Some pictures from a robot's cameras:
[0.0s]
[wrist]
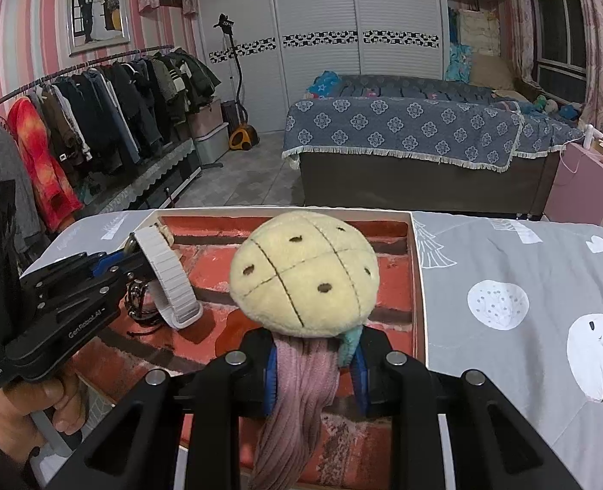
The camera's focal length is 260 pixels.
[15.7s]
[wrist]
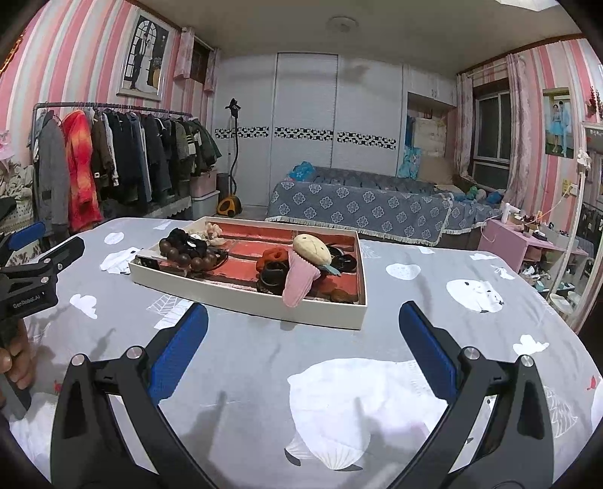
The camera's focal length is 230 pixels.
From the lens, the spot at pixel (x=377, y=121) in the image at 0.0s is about 115 cm away.
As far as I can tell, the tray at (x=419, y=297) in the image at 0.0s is 18 cm from the camera.
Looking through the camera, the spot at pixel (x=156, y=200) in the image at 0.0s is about 185 cm away.
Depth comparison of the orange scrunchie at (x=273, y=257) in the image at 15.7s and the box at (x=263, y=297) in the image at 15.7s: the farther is the orange scrunchie.
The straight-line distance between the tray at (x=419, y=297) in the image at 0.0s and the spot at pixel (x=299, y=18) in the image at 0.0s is 336 cm.
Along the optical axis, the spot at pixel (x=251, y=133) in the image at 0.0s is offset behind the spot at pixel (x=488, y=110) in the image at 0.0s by 188 cm.
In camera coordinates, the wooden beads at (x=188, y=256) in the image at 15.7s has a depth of 30 cm.
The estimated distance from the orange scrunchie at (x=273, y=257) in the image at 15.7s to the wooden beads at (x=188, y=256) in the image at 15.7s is 12 cm.
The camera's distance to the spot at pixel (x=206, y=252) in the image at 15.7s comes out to 34 cm.
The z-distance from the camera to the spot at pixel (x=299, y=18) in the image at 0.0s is 223 cm.
